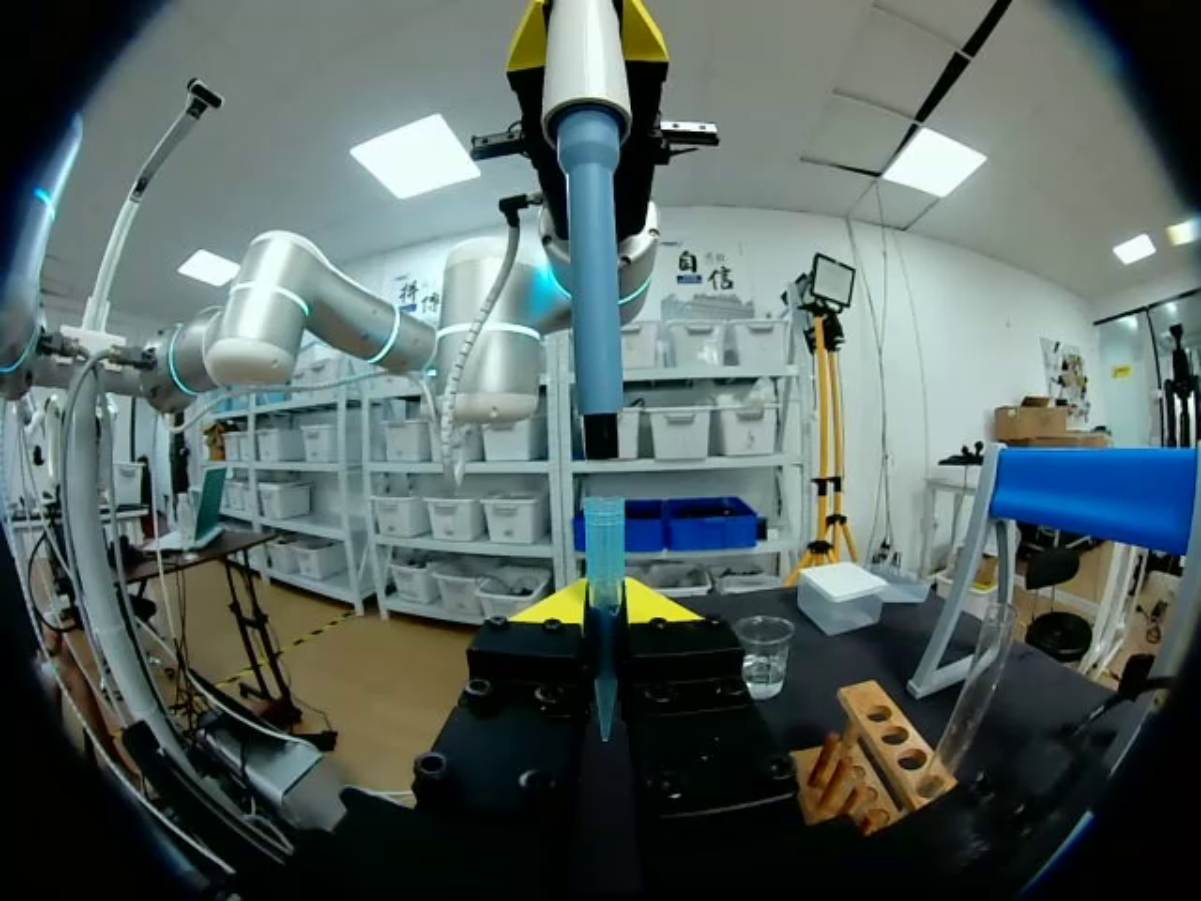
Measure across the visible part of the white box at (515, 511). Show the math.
True size ≈ 26.1 cm
Opposite edges: (515, 492), (515, 543)
Size in pixels = 543 − 492 = 51 px
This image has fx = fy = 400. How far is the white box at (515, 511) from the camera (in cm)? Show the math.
Distance = focal length × true size ÷ size in pixels = 400 × 26.1 ÷ 51 = 204.7 cm
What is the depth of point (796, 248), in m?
2.25
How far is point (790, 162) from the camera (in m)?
1.73
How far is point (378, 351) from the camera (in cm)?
52.0
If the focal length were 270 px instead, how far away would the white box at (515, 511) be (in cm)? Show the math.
Distance = focal length × true size ÷ size in pixels = 270 × 26.1 ÷ 51 = 138.2 cm
